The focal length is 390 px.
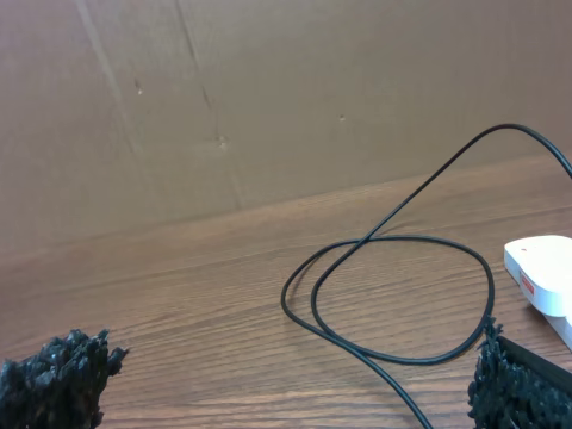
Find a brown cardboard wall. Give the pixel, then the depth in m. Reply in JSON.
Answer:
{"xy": [215, 97], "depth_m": 0.587}

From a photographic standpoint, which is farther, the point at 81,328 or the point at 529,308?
the point at 81,328

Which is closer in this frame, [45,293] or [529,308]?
[529,308]

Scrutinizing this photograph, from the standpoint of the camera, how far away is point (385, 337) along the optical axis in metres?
0.330

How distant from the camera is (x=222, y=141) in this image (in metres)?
0.616

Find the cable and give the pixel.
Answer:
[396, 240]

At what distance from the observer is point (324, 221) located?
0.550m

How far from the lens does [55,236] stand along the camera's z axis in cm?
71.9

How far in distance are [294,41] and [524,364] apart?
54.4 centimetres

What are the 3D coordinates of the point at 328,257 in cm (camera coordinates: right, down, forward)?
(5.1, 5.2, 46.2)

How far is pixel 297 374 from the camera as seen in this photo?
12.58 inches

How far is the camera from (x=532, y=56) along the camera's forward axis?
1.723 ft

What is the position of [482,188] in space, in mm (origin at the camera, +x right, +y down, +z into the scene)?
(266, -35, 516)

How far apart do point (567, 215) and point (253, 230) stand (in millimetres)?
396

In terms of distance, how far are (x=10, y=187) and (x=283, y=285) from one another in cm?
55.4

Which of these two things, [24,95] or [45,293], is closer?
[45,293]

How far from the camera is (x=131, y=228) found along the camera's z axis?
2.289 feet

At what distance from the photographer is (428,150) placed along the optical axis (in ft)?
1.947

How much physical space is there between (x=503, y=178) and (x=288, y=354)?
0.394m
